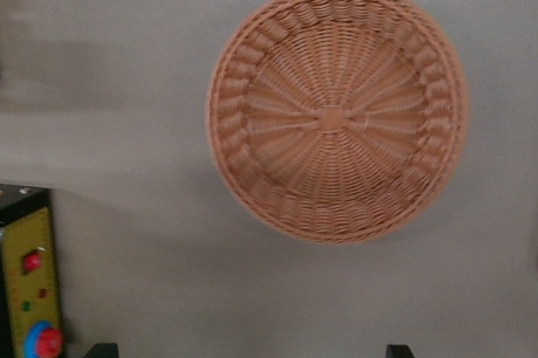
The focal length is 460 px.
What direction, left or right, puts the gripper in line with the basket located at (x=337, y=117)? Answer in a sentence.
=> The basket located at (x=337, y=117) lies to the gripper's right.
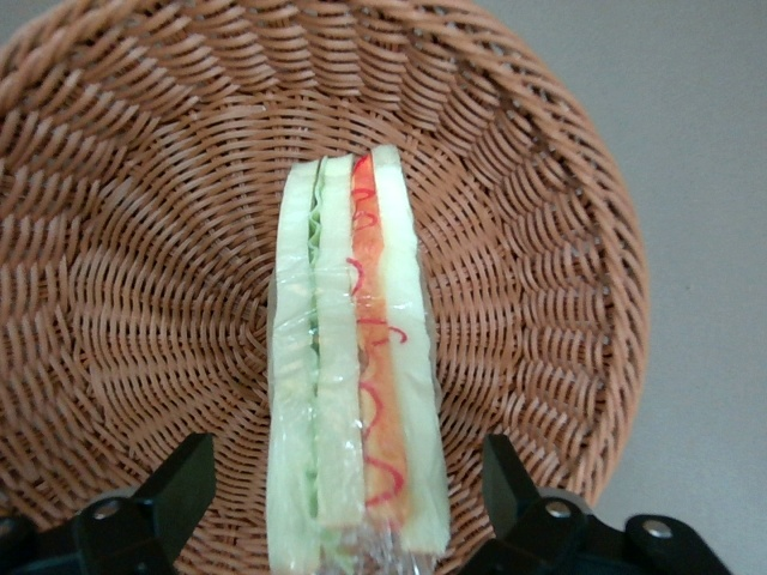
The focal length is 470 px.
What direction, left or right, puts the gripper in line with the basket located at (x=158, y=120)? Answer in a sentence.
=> The basket located at (x=158, y=120) lies to the gripper's left.
